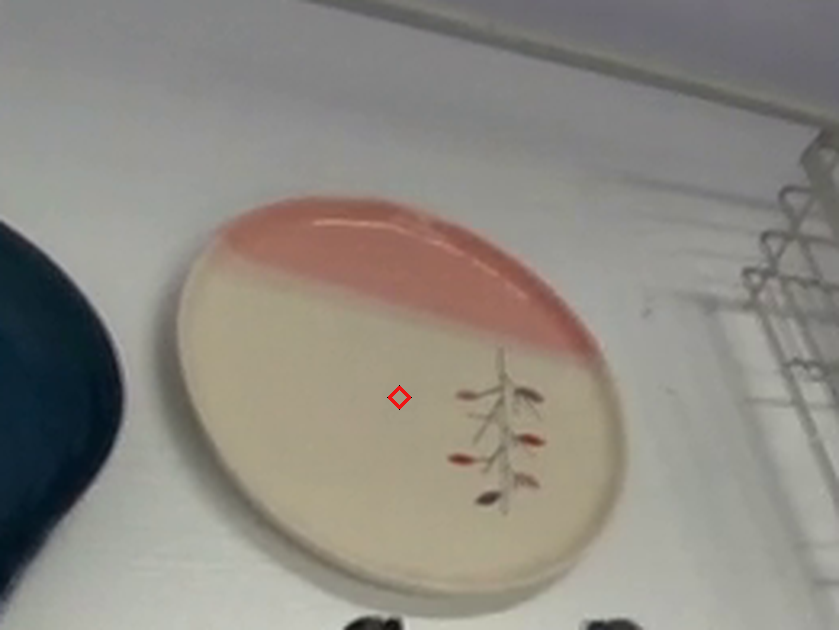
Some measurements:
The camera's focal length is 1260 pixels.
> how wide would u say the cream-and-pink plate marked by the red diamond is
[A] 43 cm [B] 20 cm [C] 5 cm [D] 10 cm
B
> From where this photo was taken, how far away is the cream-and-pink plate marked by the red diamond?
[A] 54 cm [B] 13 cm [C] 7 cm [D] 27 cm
A
